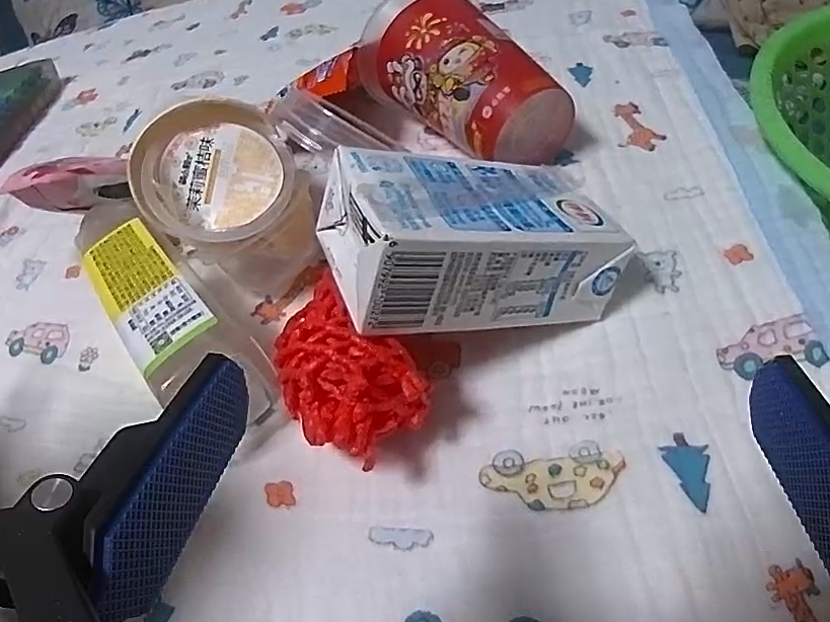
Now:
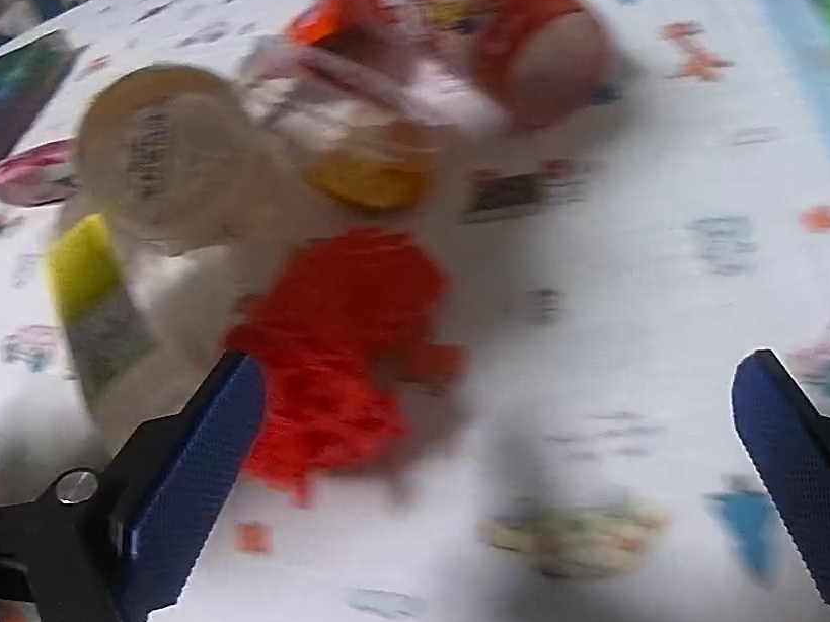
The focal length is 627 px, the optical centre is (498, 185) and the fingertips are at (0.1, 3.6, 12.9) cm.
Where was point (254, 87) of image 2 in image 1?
[277, 127]
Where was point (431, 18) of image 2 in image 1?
[430, 85]
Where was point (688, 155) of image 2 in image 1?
[632, 205]
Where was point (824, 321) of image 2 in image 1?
[741, 326]
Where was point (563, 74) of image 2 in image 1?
[537, 138]
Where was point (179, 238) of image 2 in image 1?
[222, 244]
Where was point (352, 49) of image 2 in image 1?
[352, 105]
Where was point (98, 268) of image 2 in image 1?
[147, 264]
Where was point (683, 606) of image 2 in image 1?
[643, 528]
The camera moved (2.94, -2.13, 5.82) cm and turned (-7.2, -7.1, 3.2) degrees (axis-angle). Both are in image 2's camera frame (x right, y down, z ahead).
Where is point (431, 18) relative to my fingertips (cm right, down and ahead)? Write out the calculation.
In image 1: (430, 85)
Lens distortion: small
Corrected for the turn = (430, 85) rotated by (7.2, 7.1, -3.2) degrees = (499, 5)
Parallax in x = 499 - 431 = 68 px
Pixels from centre = 499 - 498 = 1 px
Depth = (focal length * move right - pixels from centre * move ahead) / parallax = (627 * 2.94 - 1 * 5.82) / 68 = (1843.38 - 5.82) / 68 = 1837.56 / 68 = 27.0 cm
Right of the camera ~ -3.0 cm
Down from the camera ~ -7.4 cm
From the fingertips = (right, down, depth) - fingertips = (-3.0, -7.4, 27.0) - (0.1, 3.6, 12.9) = (-3.1, -11.0, 14.1) cm
Between the fingers? no
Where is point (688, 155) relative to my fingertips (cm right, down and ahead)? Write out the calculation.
In image 1: (632, 205)
Lens distortion: small
Corrected for the turn = (632, 205) rotated by (7.2, 7.1, -3.2) degrees = (716, 115)
Parallax in y = 115 - 155 = -40 px
Pixels from centre = 115 - 185 = -70 px
Depth = (focal length * move down - pixels from centre * move ahead) / parallax = (627 * (-2.13) - (-70) * 5.82) / (-40) = (-1335.51 - (-407.4)) / (-40) = -928.11 / (-40) = 23.2 cm
Right of the camera ~ 7.3 cm
Down from the camera ~ -1.2 cm
From the fingertips = (right, down, depth) - fingertips = (7.3, -1.2, 23.2) - (0.1, 3.6, 12.9) = (7.2, -4.8, 10.3) cm
Between the fingers? no
